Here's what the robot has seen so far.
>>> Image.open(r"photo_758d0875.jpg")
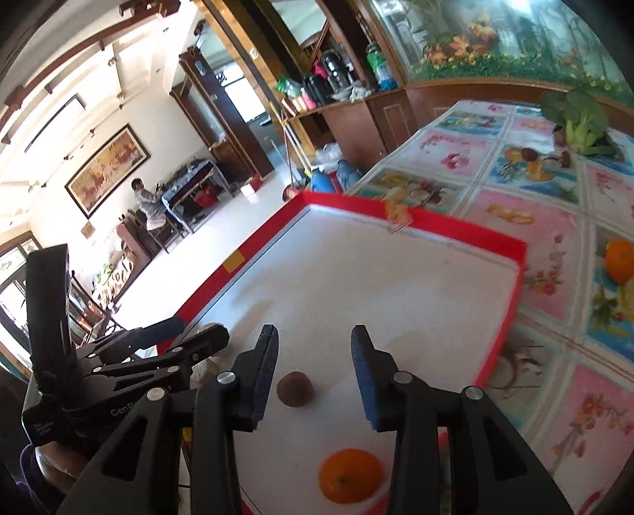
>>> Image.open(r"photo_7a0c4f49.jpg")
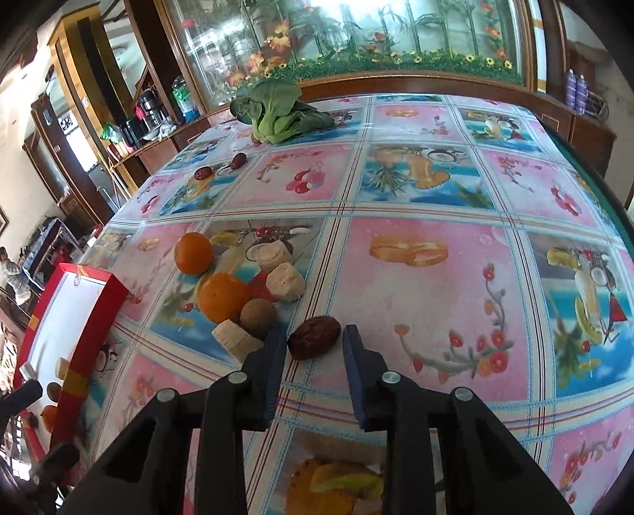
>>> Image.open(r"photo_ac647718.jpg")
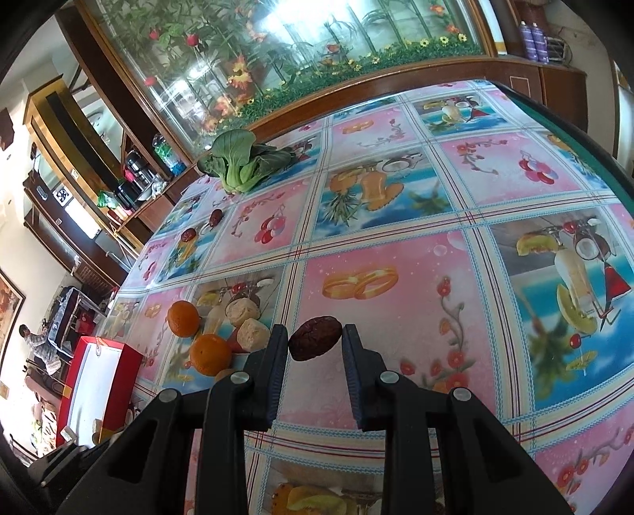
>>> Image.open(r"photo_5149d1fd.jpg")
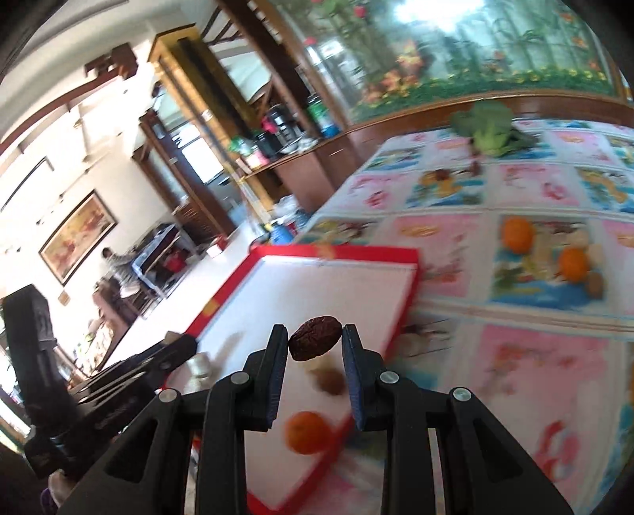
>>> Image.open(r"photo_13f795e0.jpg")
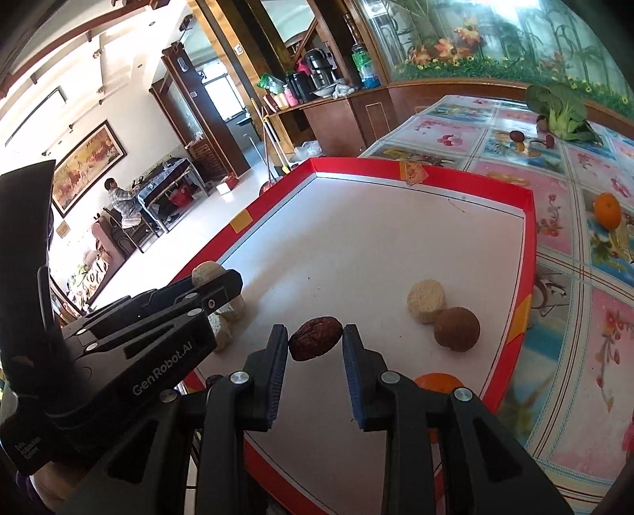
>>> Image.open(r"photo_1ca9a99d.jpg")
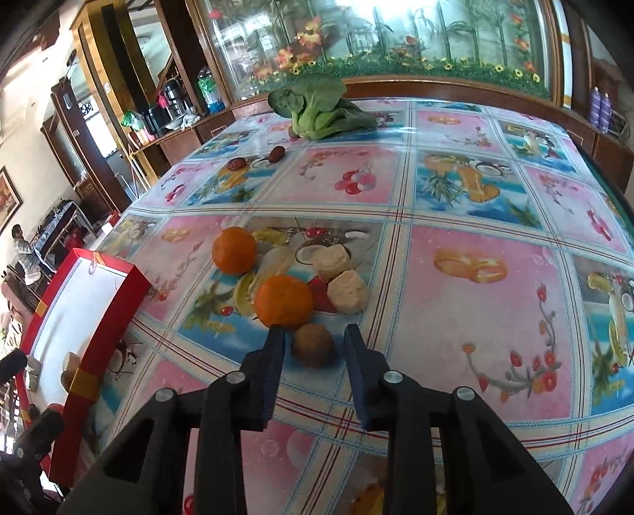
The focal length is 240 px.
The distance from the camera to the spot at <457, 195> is 0.2 meters.
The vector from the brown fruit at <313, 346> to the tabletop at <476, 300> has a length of 0.1 meters.
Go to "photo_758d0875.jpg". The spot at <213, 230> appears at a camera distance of 2.9 meters.
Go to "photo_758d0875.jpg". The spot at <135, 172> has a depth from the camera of 3.5 meters.
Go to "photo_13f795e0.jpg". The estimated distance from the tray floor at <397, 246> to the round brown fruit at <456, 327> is 0.1 meters.
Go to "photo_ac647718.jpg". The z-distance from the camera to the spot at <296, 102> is 1.0 meters.
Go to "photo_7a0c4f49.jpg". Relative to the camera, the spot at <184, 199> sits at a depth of 0.3 meters.
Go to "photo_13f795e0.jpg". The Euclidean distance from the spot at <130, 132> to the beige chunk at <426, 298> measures 5.3 meters.
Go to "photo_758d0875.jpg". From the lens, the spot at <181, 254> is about 2.9 meters away.
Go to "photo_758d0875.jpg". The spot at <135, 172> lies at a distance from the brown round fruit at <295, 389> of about 5.2 meters.
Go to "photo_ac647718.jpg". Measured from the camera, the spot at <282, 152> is 0.3 meters away.
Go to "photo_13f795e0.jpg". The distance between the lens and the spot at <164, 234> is 3.1 meters.
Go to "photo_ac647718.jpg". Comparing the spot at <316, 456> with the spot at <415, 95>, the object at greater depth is the spot at <415, 95>.
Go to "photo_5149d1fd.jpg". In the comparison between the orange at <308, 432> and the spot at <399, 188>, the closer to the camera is the orange at <308, 432>.
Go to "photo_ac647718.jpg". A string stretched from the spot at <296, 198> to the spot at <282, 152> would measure 0.1 meters.
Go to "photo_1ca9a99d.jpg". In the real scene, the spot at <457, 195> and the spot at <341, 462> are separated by 0.2 meters, point to point.
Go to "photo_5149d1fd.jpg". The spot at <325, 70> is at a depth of 1.1 meters.
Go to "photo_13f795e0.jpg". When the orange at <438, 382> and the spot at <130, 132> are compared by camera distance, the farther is the spot at <130, 132>.
